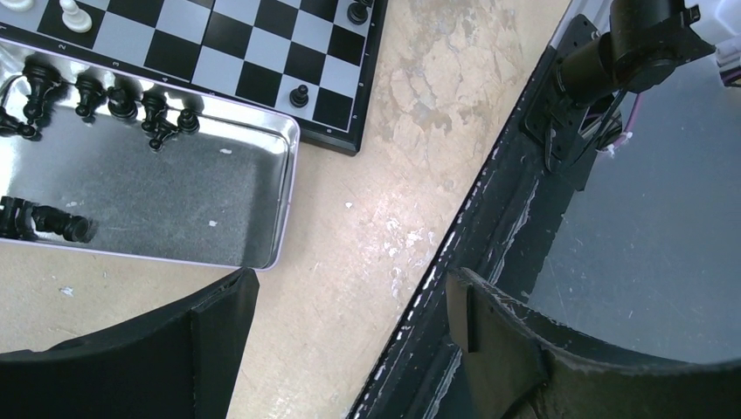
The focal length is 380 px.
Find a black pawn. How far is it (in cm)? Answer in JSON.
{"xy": [42, 76], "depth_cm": 24.4}
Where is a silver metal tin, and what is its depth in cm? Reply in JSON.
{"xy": [189, 202], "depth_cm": 28.4}
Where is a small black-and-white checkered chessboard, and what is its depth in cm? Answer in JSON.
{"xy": [238, 50], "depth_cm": 29.8}
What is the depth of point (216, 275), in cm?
28.6
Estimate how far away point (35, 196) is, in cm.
24.8
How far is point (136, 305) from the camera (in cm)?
26.4
